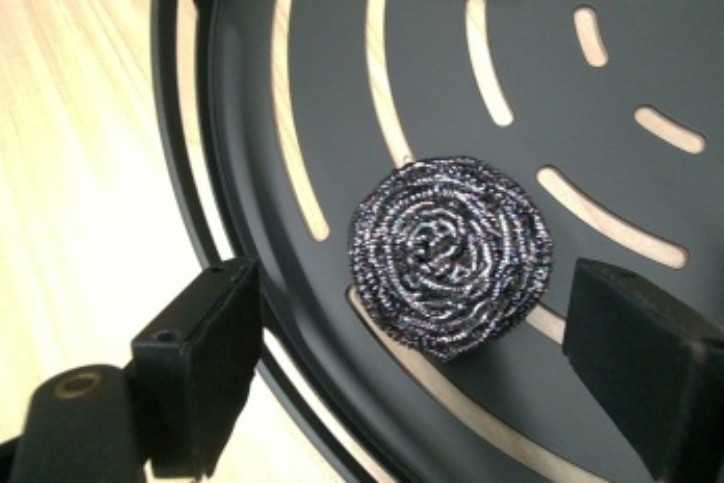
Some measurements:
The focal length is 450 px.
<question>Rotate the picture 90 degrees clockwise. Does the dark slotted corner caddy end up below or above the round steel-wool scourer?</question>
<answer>below</answer>
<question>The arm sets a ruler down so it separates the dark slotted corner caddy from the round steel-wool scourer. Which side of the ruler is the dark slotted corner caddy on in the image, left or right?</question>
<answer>right</answer>
